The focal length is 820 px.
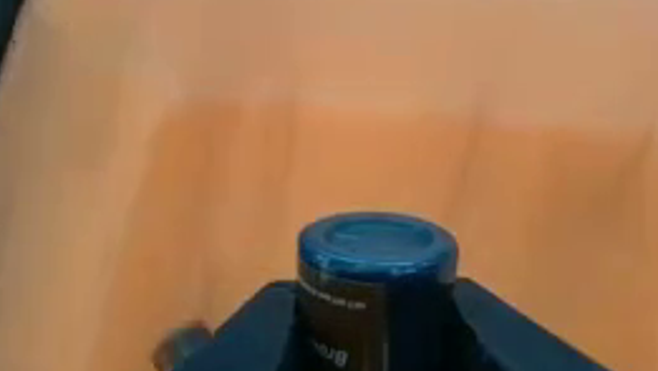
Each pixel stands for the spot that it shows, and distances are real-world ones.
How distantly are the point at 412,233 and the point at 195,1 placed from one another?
160mm

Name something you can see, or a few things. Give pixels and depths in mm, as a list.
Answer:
- small dark dropper bottle (369, 359): 91 mm

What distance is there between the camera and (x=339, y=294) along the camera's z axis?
0.295 ft

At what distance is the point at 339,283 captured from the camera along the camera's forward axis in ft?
0.29

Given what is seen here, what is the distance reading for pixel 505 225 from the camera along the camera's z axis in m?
0.24

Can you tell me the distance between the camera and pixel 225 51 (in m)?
0.27

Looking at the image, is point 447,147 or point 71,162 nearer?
point 447,147

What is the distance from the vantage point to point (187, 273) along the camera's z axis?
0.26 meters

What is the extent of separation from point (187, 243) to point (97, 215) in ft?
0.12

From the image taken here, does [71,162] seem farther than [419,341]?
Yes

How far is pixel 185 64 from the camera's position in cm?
27.1

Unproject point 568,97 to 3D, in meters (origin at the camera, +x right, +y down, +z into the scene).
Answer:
(0.071, -0.026, 0.244)

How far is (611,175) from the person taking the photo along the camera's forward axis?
0.764 feet

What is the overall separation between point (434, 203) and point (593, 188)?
45 mm

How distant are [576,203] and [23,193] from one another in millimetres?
183

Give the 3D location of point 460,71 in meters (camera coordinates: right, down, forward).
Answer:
(0.040, -0.035, 0.255)

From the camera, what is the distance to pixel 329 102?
26.3cm

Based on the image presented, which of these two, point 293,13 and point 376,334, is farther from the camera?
point 293,13
